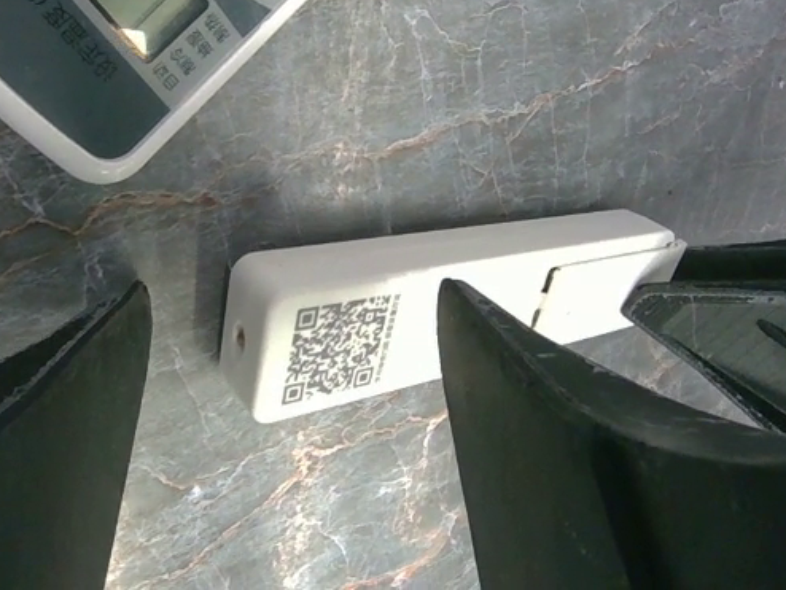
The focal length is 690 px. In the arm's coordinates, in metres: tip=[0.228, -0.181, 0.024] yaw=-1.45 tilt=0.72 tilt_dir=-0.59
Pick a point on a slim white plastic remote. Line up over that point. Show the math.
Slim white plastic remote: pixel (331, 304)
Spot straight below the gripper: (290, 296)
Offset right in the picture: about 0.009 m
Offset up in the picture: about -0.003 m
Picture right, in the arm's axes = (cos(yaw), sin(yaw)) = (cos(-1.45), sin(-1.45)) = (0.121, -0.993)
Picture up, in the arm's axes = (-sin(yaw), cos(yaw)) = (0.993, 0.121)
Move = offset right * picture right + offset up * picture up = 0.009 * (0.121, -0.993) + (-0.003) * (0.993, 0.121) = (-0.002, -0.009) m
Goal = tip + move = (0.228, -0.181) + (-0.002, -0.009) = (0.226, -0.190) m
Distance to move = sqrt((-0.002)^2 + (-0.009)^2) = 0.009 m
Lined up before moving (within 0.02 m)? 0.009 < 0.02, so yes
